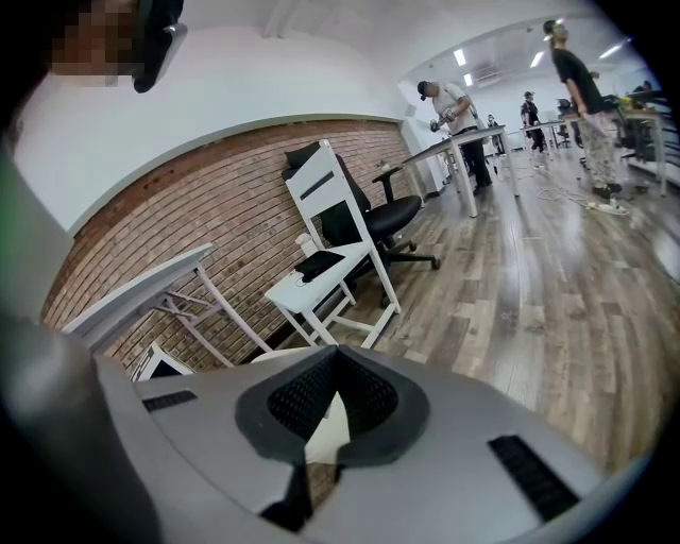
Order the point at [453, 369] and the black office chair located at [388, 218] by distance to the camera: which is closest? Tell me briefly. Closer: the point at [453, 369]
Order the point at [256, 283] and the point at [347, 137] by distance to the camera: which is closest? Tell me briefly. Closer: the point at [256, 283]
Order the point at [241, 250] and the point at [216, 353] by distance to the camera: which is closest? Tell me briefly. Closer: the point at [216, 353]
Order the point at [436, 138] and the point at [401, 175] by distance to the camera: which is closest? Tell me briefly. Closer: the point at [401, 175]
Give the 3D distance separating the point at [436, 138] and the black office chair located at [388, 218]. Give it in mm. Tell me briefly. About 3677 mm apart.
